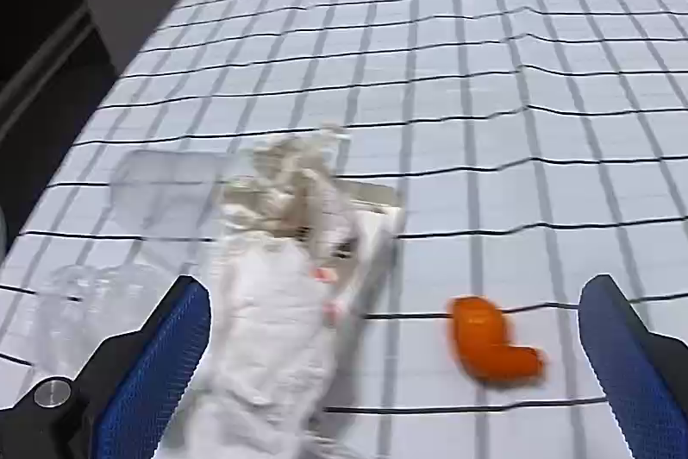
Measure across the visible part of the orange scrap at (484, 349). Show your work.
True size ≈ 2.7 cm
Edges: (463, 369), (512, 325)
Size in the image = √((512 − 463)² + (369 − 325)²) = 66 px
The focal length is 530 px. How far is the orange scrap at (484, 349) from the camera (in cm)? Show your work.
Distance = focal length × true size ÷ size in the image = 530 × 2.7 ÷ 66 = 21.7 cm
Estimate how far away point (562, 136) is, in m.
0.314
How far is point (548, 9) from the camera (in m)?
0.440
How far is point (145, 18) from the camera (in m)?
1.003
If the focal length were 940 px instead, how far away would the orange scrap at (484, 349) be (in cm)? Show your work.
Distance = focal length × true size ÷ size in the image = 940 × 2.7 ÷ 66 = 38.5 cm
